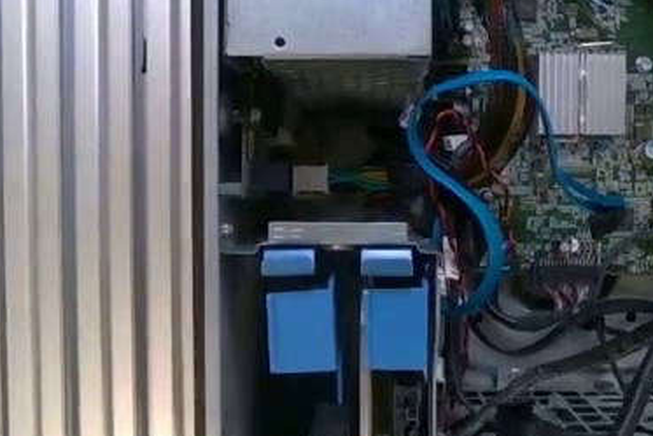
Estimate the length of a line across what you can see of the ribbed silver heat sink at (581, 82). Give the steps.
Real span ≈ 4.5 cm
Endpoints: (581, 46), (581, 135)
Span in the image = 135 − 46 = 89 px
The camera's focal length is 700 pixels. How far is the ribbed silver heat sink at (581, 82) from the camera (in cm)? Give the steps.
Distance from the camera = focal length × real span ÷ span in the image = 700 × 4.5 ÷ 89 = 35.4 cm
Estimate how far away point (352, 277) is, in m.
0.229
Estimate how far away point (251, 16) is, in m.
0.207
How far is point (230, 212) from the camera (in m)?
0.226
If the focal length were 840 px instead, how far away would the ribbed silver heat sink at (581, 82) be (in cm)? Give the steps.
Distance from the camera = focal length × real span ÷ span in the image = 840 × 4.5 ÷ 89 = 42.5 cm
